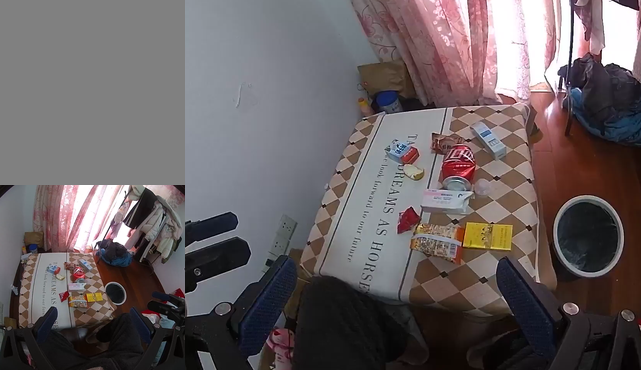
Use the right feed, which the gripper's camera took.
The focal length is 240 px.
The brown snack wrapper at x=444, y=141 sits sixty-three centimetres from the camera.
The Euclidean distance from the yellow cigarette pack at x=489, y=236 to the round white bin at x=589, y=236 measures fifty-three centimetres.
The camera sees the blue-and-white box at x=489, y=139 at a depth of fifty-seven centimetres.
